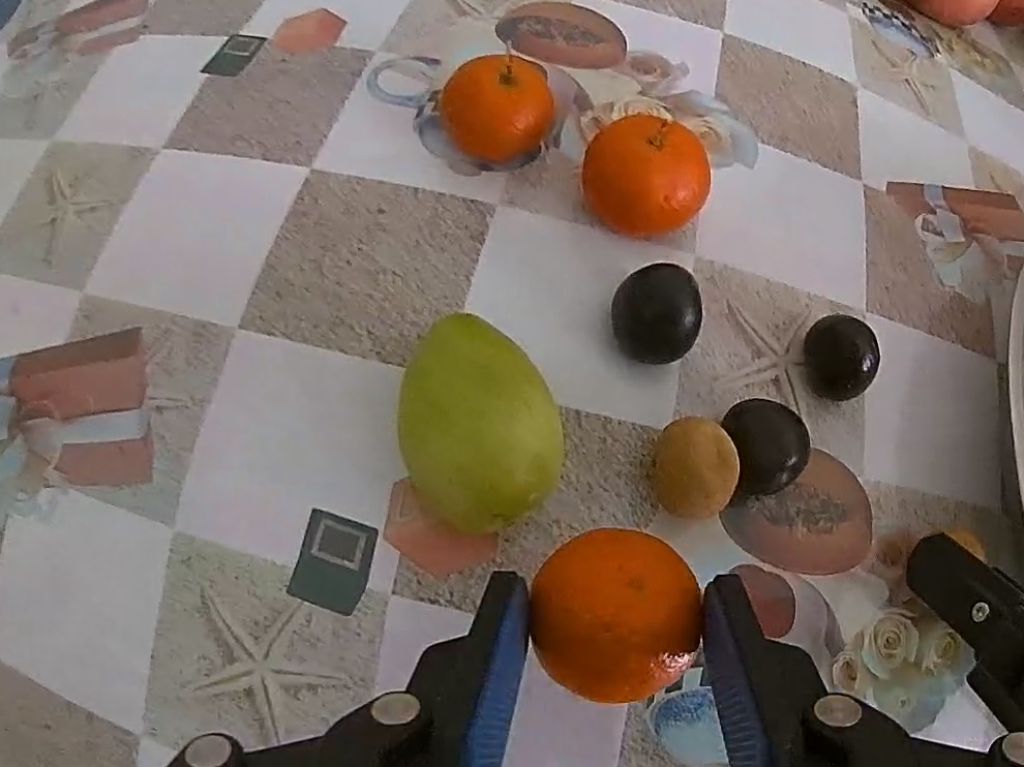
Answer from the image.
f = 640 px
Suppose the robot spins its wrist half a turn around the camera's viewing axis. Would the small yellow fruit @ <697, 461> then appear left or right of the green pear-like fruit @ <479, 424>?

left

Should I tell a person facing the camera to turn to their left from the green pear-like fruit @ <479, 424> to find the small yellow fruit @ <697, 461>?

yes

